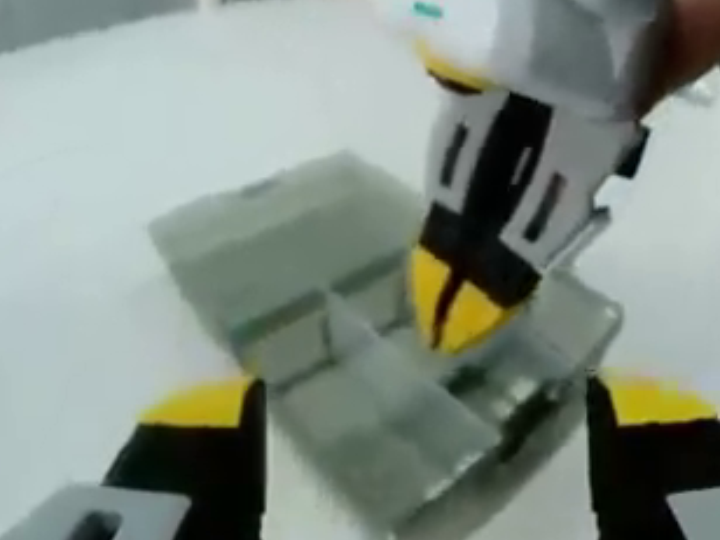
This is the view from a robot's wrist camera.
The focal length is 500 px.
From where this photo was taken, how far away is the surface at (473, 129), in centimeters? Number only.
17.9
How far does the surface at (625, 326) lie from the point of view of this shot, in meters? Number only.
0.288
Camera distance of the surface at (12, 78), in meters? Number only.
0.663
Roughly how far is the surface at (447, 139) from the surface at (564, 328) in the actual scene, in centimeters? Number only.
11.5
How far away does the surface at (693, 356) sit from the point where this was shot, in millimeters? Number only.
261
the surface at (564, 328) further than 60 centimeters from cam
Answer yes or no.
No
